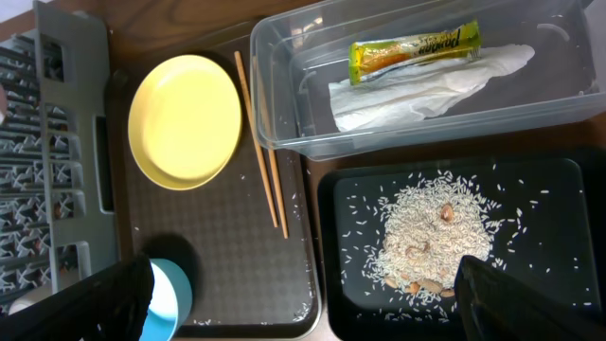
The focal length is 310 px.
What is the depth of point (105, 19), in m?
0.500
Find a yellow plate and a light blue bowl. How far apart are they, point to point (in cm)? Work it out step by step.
Yellow plate: at (186, 115), depth ≈ 43.9 cm
Light blue bowl: at (165, 322), depth ≈ 43.1 cm
Difference across the image ≈ 29.5 cm
Depth difference = 43.9 - 43.1 = 0.8 cm
Distance = sqrt(difference across the image^2 + depth difference^2) = sqrt(29.5^2 + 0.8^2) = 29.5 cm
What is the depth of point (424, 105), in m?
0.319
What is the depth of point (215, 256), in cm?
41.8
